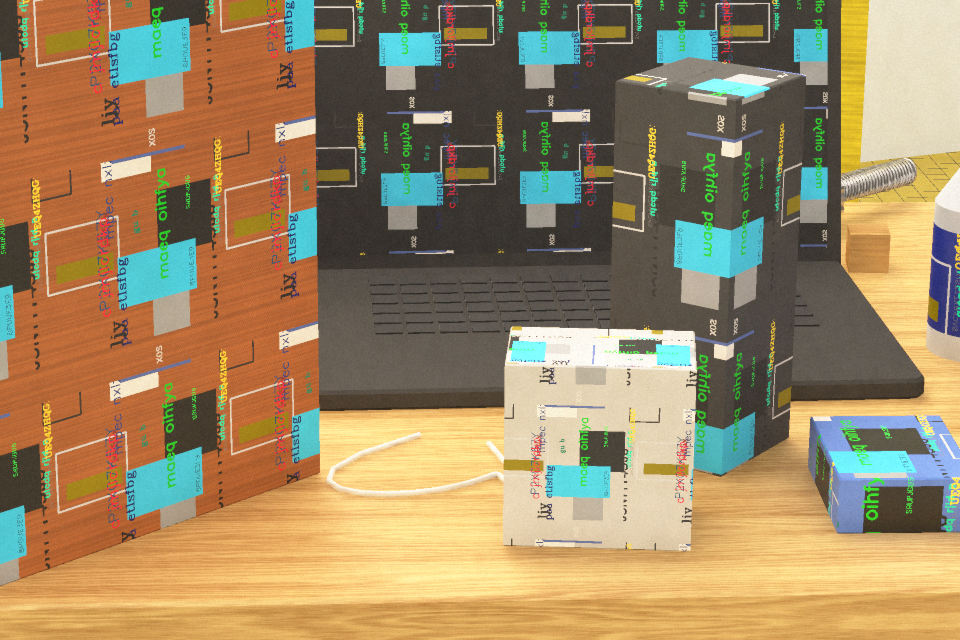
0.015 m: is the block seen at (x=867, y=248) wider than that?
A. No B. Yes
B
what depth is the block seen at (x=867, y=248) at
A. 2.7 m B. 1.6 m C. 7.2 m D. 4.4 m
B
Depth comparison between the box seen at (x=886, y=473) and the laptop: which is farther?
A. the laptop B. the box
A
